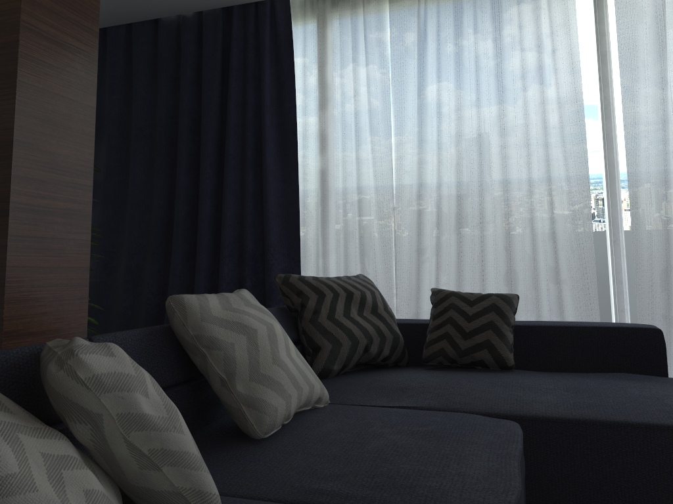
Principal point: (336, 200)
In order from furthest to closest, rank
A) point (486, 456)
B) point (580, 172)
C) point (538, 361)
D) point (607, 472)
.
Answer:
point (580, 172), point (538, 361), point (607, 472), point (486, 456)

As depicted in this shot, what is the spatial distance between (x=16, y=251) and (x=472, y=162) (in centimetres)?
241

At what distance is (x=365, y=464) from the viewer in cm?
132

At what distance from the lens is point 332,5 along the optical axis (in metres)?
3.86

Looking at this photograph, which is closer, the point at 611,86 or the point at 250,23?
the point at 611,86

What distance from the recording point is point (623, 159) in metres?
3.33

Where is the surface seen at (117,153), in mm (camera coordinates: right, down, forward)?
(-1564, -332, 4143)

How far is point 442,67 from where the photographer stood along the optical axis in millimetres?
3559

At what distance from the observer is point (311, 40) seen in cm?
388

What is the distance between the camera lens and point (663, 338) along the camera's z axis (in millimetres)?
2454

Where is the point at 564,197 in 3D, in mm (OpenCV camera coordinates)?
(1281, -14, 3266)

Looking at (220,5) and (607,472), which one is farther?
(220,5)

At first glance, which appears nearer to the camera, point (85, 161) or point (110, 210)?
point (85, 161)

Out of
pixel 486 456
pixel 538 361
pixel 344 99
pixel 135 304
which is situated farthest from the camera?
pixel 135 304

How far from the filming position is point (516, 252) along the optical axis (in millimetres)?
3293

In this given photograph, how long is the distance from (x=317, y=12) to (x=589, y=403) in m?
2.87

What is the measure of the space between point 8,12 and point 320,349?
1.90m

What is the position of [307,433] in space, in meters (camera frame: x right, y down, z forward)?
(-0.08, 0.62, 1.55)

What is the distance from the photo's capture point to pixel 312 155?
3784 millimetres

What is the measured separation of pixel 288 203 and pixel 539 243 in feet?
5.02

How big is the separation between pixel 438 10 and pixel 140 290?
106 inches

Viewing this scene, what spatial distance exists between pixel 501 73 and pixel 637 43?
0.72 meters

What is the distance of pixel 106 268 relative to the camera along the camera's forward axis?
4.07 metres
